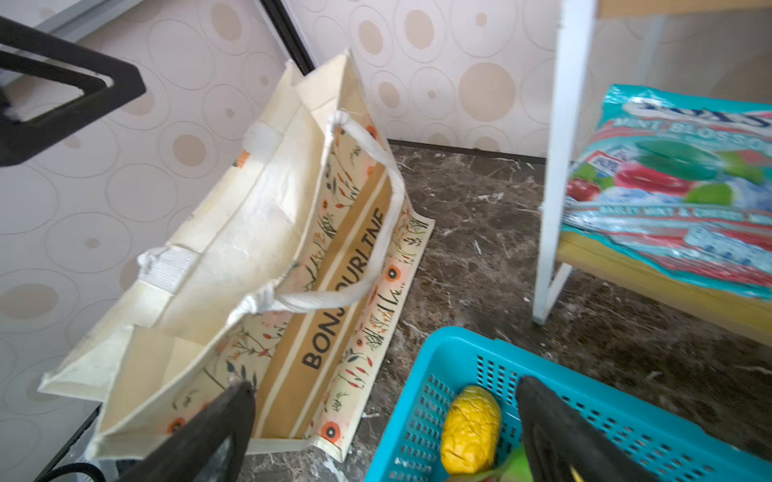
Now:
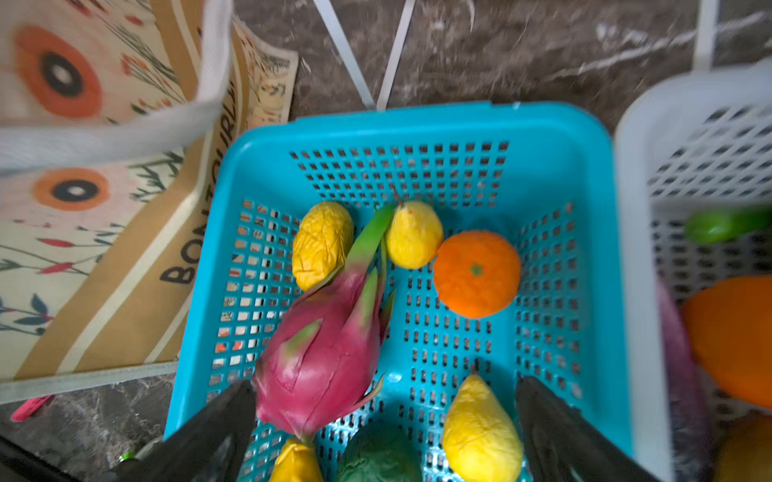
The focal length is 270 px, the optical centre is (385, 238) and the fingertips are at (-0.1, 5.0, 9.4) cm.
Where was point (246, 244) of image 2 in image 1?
[422, 412]
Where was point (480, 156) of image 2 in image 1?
[675, 458]
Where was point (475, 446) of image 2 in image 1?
out of view
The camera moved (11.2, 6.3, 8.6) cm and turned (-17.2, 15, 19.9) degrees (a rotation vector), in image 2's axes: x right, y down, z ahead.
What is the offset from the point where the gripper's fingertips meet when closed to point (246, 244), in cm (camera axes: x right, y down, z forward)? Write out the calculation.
In image 1: (422, 412)
Lens distortion: small
Corrected for the turn = (422, 412) rotated by (17.2, -15, -19.9) degrees = (388, 304)
Disparity in x = 388 - 246 = 142 px
Pixels from centre = 388 - 385 = 3 px
Depth = (focal length × move right - pixels from centre × move ahead) / disparity = (270 × 11.2 - 3 × 8.6) / 142 = (3024 - 25.8) / 142 = 2998.2 / 142 = 21.1 cm
Right of the camera = (x - centre x) × depth / focal length = (246 - 385) × 21.1 / 270 = -10.9 cm
Down from the camera = (y - centre y) × depth / focal length = (244 - 238) × 21.1 / 270 = 0.5 cm
From the fingertips = (right, down, depth) - fingertips = (-10.9, 0.5, 21.1) - (-0.1, 5.0, 9.4) = (-10.8, -4.5, 11.7) cm
Between the fingers? no
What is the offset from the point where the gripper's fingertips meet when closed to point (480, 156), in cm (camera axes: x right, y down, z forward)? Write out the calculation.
In image 1: (675, 458)
Lens distortion: small, but non-square pixels can throw off triangulation
Estimated depth ≈ 18.9 cm
Right of the camera ≈ 6.6 cm
Down from the camera ≈ -5.4 cm
From the fingertips = (right, down, depth) - fingertips = (6.6, -5.4, 18.9) - (-0.1, 5.0, 9.4) = (6.7, -10.4, 9.5) cm
Between the fingers? no
